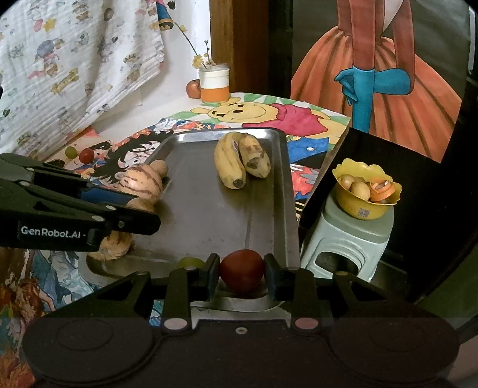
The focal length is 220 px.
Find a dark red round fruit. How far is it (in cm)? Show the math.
Location: (241, 270)
Opposite edges: (225, 284), (261, 257)
Span in the image = √((261 - 225)² + (284 - 257)²) = 45 px
Actual span ≈ 2.8 cm
Distance from the camera = focal length · actual span / span in the image = 220 · 2.8 / 45 = 13.7 cm
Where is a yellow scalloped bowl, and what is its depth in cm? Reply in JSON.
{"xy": [361, 209], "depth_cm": 53.3}
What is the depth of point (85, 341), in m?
0.040
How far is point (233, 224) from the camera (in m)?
0.216
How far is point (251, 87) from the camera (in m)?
0.673
